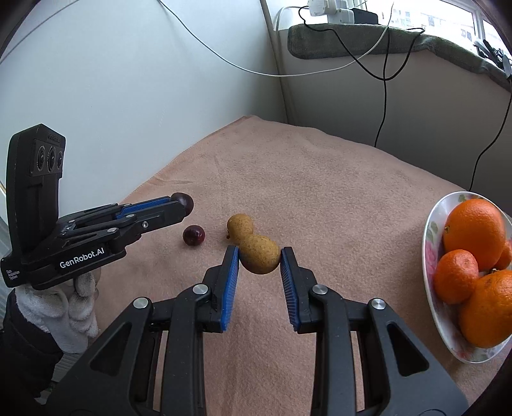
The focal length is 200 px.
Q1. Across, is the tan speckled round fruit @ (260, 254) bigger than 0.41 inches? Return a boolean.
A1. True

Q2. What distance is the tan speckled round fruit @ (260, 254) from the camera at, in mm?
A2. Looks like 109 millimetres.

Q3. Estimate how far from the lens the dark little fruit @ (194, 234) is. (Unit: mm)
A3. The camera is 198 millimetres from the dark little fruit @ (194, 234).

